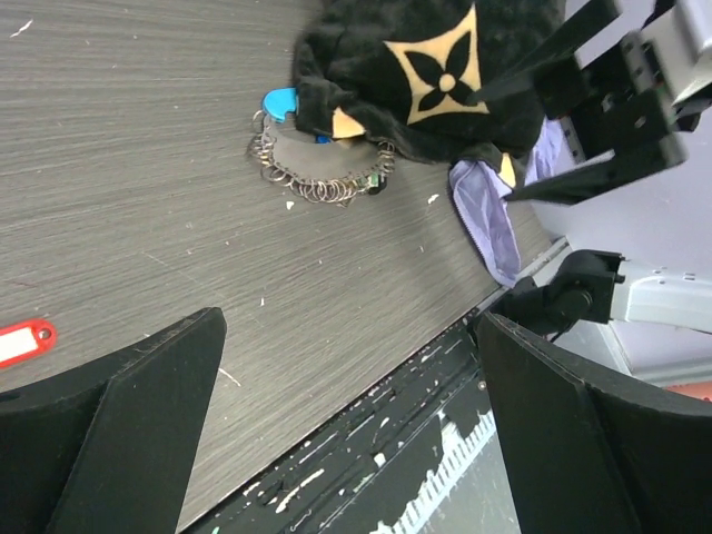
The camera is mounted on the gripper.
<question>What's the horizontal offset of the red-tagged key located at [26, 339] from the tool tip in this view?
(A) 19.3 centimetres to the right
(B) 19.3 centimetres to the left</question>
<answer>B</answer>
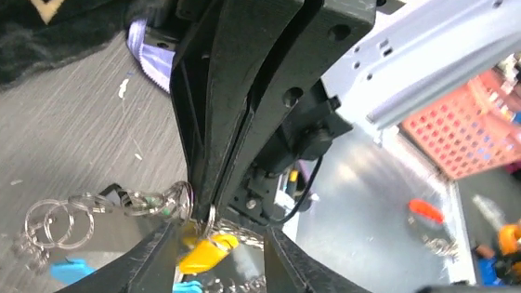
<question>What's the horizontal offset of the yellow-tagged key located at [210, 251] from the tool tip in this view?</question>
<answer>0.5 centimetres to the left.</answer>
